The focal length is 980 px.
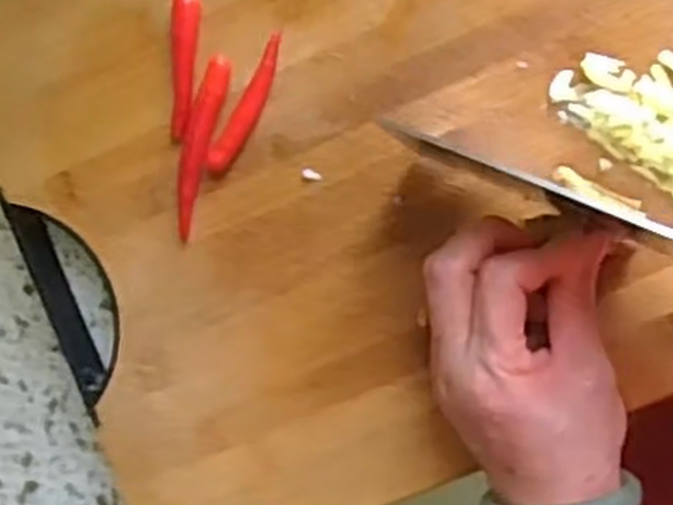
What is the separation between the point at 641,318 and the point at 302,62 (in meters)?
0.189

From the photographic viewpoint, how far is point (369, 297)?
45.6 cm

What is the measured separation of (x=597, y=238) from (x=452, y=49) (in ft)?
0.346

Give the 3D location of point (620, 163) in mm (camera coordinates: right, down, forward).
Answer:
(124, -38, 419)

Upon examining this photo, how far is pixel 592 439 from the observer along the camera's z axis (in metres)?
0.394

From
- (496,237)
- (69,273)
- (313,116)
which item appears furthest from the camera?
(69,273)

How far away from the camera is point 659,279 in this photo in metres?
0.424

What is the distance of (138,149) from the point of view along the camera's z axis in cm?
47.0

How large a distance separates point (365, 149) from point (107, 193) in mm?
125

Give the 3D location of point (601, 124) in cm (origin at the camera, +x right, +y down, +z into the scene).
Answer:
(11.5, -5.5, 41.3)

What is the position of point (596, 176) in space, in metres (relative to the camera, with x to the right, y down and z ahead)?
(0.114, -0.033, 0.423)

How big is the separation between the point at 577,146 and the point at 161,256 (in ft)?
0.654

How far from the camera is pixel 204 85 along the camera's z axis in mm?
445

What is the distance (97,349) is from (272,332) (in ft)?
0.318

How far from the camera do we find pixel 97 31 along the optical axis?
0.462 meters

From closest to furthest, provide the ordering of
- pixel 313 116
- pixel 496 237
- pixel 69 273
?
pixel 496 237 < pixel 313 116 < pixel 69 273

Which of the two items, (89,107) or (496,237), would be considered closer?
(496,237)

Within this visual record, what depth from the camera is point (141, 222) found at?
0.471 m

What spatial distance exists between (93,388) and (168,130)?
13.1 centimetres

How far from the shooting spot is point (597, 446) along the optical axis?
0.394 m

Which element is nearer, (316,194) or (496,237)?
(496,237)

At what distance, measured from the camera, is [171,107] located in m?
0.459

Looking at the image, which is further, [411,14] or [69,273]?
[69,273]
